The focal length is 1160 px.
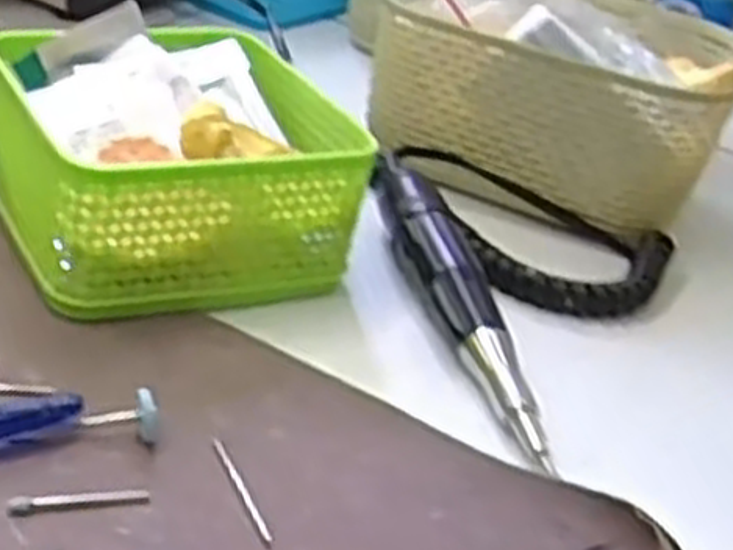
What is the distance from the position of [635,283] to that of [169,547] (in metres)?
0.248

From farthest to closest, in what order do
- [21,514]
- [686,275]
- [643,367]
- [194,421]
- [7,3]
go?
[7,3] > [686,275] > [643,367] > [194,421] > [21,514]

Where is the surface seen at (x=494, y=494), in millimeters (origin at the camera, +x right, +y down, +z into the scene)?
(39, 69, 388)

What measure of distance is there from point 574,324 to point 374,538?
6.65 inches

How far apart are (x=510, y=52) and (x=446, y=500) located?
0.741 feet

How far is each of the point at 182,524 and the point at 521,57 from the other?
275 millimetres

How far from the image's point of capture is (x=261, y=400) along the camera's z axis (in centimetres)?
40.5

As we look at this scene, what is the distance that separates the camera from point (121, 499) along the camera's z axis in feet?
1.137

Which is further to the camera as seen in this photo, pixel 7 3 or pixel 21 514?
pixel 7 3

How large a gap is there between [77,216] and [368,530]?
0.142 m

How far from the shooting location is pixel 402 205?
1.653 feet

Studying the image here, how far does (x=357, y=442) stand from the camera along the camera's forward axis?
0.395 metres

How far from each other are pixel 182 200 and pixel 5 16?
32.2 centimetres

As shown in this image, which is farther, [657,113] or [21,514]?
[657,113]

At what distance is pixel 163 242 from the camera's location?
1.367ft

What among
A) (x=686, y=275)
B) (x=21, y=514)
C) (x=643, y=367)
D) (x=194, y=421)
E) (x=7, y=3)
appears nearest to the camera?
(x=21, y=514)

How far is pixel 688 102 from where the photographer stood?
0.520 metres

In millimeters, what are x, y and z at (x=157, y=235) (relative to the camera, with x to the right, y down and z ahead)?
(-75, -14, 414)

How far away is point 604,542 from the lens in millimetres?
373

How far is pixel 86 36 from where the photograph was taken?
489 millimetres

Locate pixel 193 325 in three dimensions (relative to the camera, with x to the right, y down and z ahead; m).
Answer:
(-0.065, 0.019, 0.433)

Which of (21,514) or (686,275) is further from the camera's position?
(686,275)

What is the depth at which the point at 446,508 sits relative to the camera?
37.8 cm
